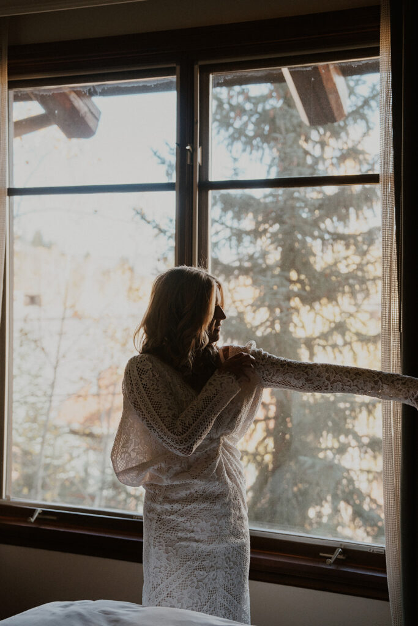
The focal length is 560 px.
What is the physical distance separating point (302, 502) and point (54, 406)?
130cm

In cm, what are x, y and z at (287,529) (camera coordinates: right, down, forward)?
(34, 94, 242)

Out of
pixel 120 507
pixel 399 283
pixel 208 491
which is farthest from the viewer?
pixel 120 507

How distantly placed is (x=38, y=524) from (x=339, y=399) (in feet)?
5.20

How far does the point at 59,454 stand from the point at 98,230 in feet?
3.74

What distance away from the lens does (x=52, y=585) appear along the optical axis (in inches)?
105

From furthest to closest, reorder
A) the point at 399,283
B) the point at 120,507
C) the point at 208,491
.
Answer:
the point at 120,507, the point at 399,283, the point at 208,491

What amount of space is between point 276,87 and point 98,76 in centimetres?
89

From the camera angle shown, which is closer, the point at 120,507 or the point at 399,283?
the point at 399,283

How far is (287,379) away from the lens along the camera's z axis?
6.06ft

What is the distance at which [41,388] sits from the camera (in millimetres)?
2848

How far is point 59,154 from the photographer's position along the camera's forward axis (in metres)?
2.82

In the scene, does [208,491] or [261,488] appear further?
[261,488]

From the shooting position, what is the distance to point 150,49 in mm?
2592

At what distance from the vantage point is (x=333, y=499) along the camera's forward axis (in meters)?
2.36

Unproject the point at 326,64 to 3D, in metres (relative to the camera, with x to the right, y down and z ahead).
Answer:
(0.51, -1.08, 2.41)

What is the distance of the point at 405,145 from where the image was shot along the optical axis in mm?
2082

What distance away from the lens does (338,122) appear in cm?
238

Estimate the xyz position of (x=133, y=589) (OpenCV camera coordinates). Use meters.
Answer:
(-0.34, 1.25, 2.53)

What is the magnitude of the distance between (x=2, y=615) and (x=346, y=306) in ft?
7.33

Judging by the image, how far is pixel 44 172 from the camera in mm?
2846

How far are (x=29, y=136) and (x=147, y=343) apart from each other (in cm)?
162

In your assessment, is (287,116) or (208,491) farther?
(287,116)
